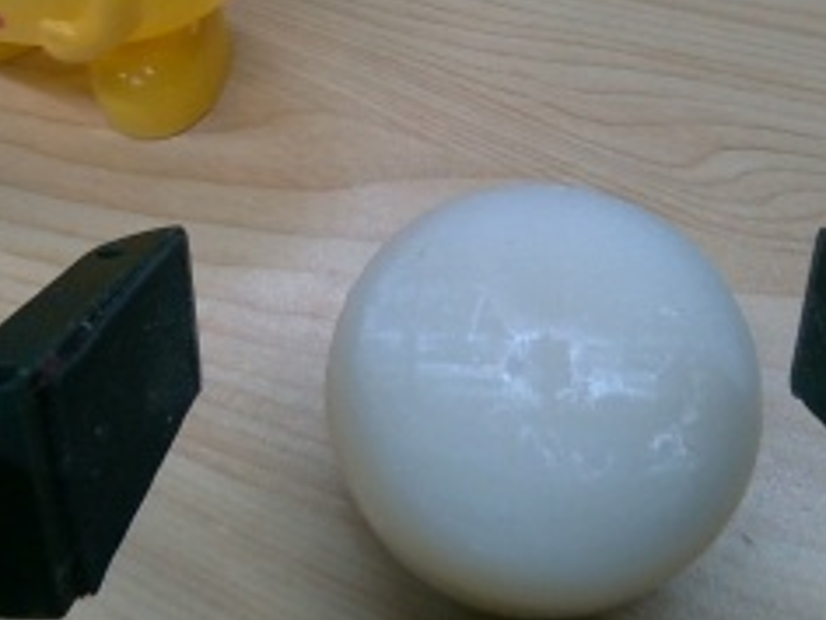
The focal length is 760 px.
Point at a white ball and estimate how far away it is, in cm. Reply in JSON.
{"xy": [544, 369], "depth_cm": 10.7}
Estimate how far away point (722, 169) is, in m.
0.174
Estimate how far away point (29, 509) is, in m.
0.065
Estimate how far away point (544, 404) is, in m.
0.104
